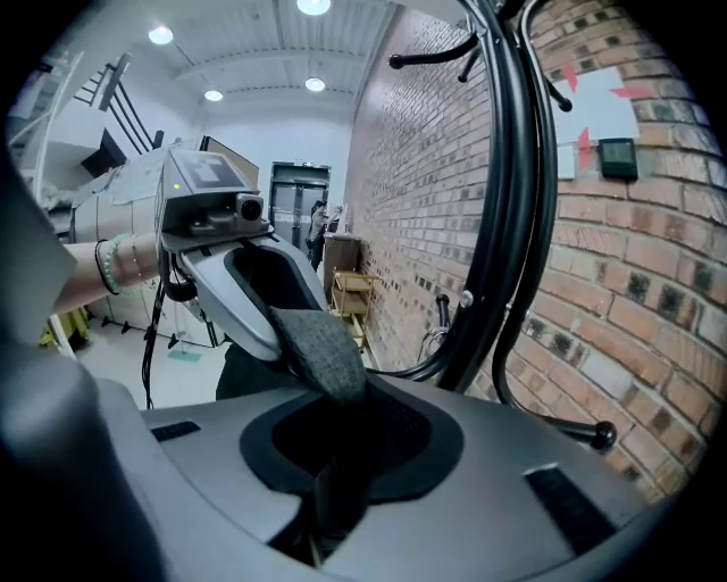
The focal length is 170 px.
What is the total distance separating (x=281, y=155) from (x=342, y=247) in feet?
12.398

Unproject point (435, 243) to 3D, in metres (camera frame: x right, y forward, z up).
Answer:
(0.334, 0.728, 0.217)

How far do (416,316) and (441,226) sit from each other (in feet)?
1.503

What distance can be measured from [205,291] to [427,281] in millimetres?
815

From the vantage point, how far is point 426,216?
2.595 ft

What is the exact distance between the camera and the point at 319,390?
83 millimetres

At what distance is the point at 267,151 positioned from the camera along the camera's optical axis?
10.800 feet

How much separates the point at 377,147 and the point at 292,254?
7.121 ft

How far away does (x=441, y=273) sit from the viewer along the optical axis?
0.690 m

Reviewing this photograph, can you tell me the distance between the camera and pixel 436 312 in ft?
2.325

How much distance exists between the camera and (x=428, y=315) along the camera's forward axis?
76.2 cm

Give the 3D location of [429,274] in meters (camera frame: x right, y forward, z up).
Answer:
(0.316, 0.766, 0.080)

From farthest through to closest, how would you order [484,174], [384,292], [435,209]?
[384,292]
[435,209]
[484,174]

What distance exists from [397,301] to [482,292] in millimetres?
1014

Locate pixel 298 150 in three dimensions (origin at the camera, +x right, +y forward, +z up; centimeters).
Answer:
(-161.0, 344.1, 354.9)

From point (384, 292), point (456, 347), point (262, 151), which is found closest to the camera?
point (456, 347)

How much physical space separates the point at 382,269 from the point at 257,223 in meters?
1.297

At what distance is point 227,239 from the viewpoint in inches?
4.02

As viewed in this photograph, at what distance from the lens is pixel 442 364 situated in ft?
0.420

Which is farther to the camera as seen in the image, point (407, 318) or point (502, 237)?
point (407, 318)

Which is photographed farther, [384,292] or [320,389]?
[384,292]

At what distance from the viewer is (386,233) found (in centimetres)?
132.2
